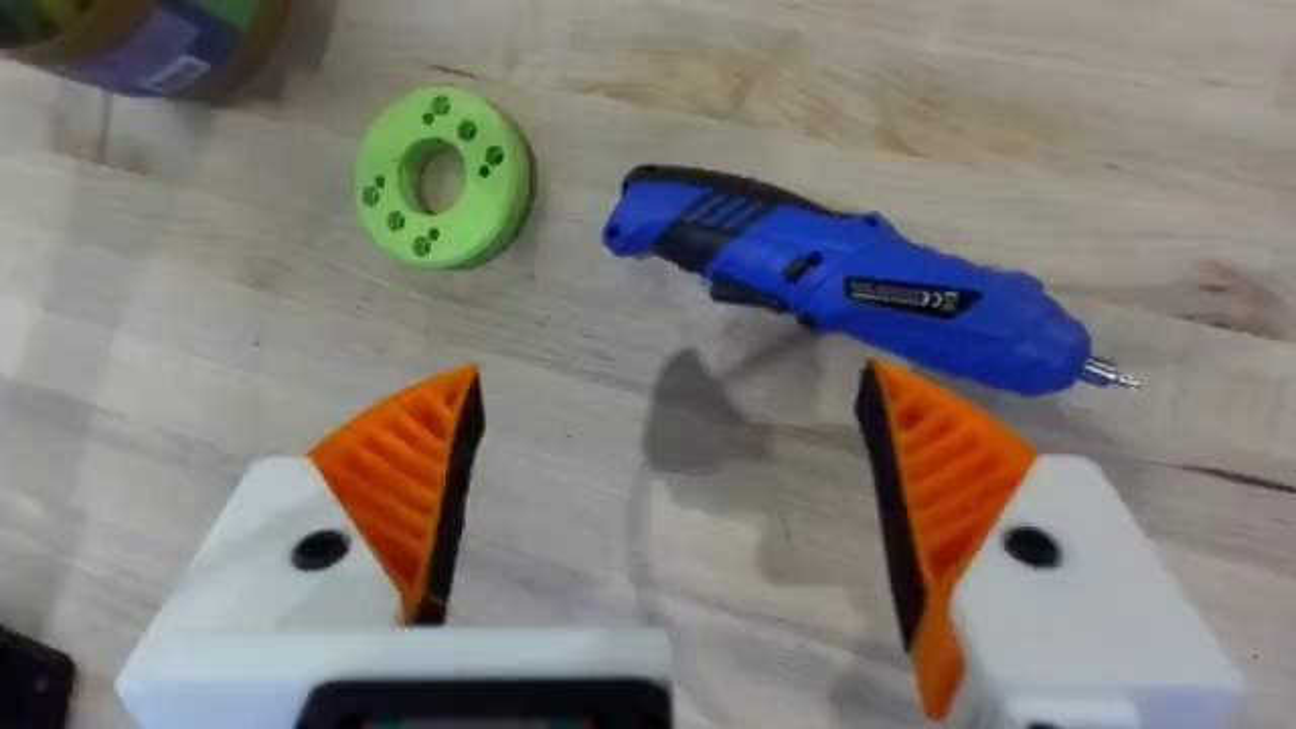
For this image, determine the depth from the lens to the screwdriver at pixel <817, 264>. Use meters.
0.295 meters.
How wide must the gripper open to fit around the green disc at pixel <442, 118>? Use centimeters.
8.9 centimeters.
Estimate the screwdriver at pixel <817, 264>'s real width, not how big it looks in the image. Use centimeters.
4.6 centimeters.
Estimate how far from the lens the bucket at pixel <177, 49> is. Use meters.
0.349 meters.
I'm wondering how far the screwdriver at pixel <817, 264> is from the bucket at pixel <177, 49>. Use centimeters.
31.4 centimeters.
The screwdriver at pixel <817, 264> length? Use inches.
7.5 inches.
